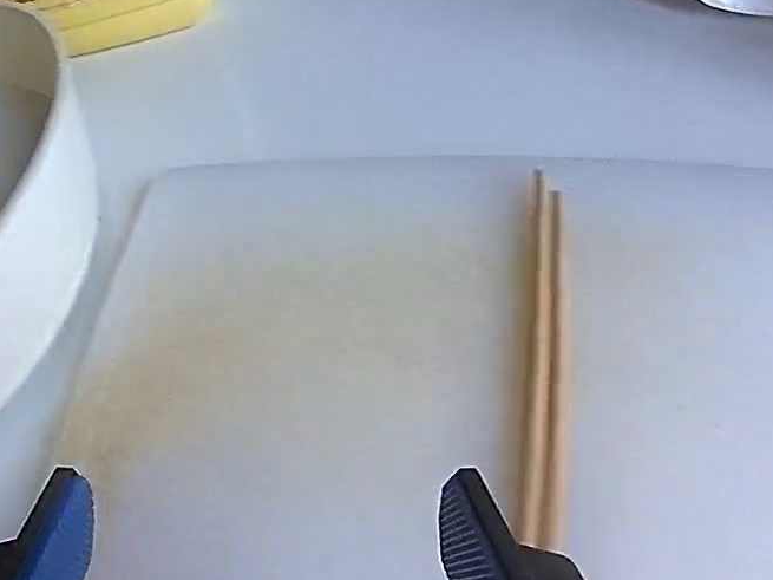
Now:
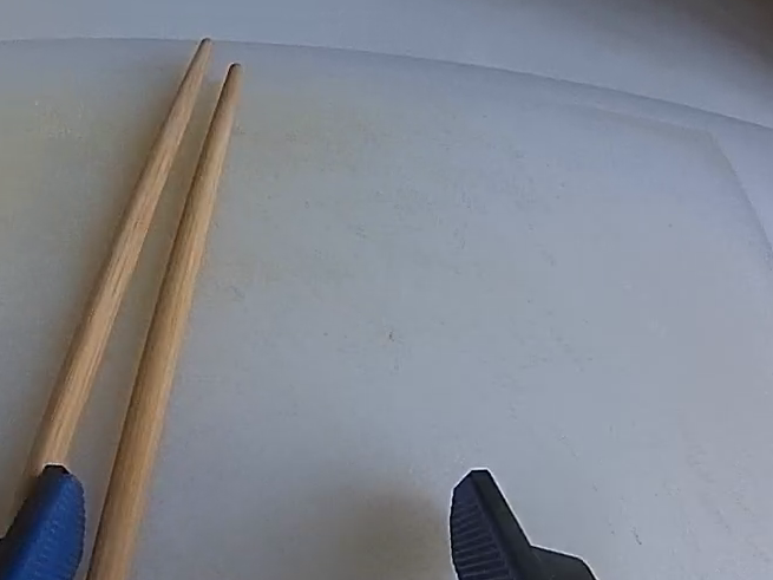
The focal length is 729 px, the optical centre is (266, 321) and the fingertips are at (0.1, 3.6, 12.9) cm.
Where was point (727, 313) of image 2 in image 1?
out of view
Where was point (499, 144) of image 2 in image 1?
[730, 239]
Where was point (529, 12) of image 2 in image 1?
[730, 69]
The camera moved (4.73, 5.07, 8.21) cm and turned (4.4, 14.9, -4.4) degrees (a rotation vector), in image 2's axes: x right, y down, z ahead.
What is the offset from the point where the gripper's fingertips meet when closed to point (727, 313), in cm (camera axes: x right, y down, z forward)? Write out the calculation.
Same point in image 1: out of view, so can't triangulate
Estimated depth ≈ 15.7 cm
Right of the camera ≈ 11.6 cm
Down from the camera ≈ -0.2 cm
Offset = (right, down, depth) − fingertips = (11.6, -0.2, 15.7) − (0.1, 3.6, 12.9) = (11.5, -3.8, 2.8) cm
Would closing now pinch that exact spot? no
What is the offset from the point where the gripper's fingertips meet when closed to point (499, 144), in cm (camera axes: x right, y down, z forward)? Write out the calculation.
Same point in image 1: (730, 239)
Lens distortion: large, but it mostly cancels out here
Corrected for the turn = (730, 239) rotated by (-4.4, -14.9, 4.4) degrees = (498, 327)
Parallax in y = 327 − 144 = 183 px
Pixels from centre = 327 − 321 = 6 px
Depth = (focal length × move down − pixels from centre × move ahead) ÷ parallax = (729 × 5.07 − 6 × 8.21) ÷ 183 = (3696.03 − 49.26) ÷ 183 = 3646.77 ÷ 183 = 19.9 cm
Right of the camera ≈ 6.7 cm
Down from the camera ≈ -5.1 cm
Offset = (right, down, depth) − fingertips = (6.7, -5.1, 19.9) − (0.1, 3.6, 12.9) = (6.6, -8.7, 7.0) cm
Would closing now pinch that exact spot? no
